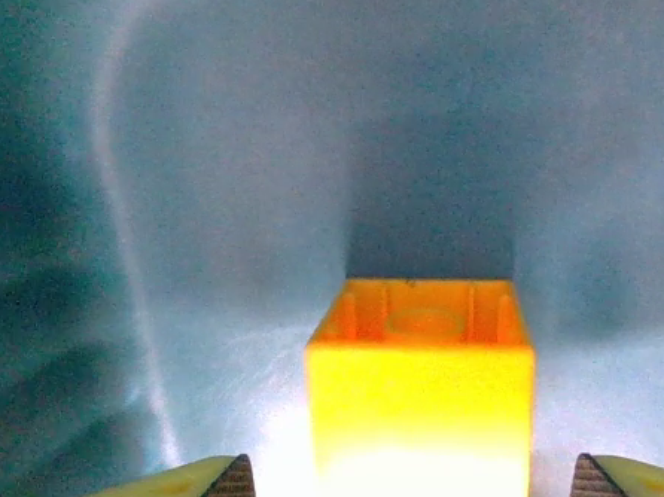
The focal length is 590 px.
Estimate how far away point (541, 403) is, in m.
0.12
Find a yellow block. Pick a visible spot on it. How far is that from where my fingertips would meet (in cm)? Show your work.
Where the fingertips would meet: at (412, 484), depth ≈ 9.3 cm
Yellow block: at (420, 366), depth ≈ 8.4 cm
Ahead = object depth − fingertip depth = 8.4 − 9.3 = -0.9 cm
Right of the fingertips ≈ 0.1 cm
Down from the fingertips ≈ -2.0 cm
Distance = √(ahead² + right² + down²) = √((-0.9)² + 0.1² + (-2.0)²) = 2.2 cm
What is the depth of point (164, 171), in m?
0.11
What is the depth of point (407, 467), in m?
0.09
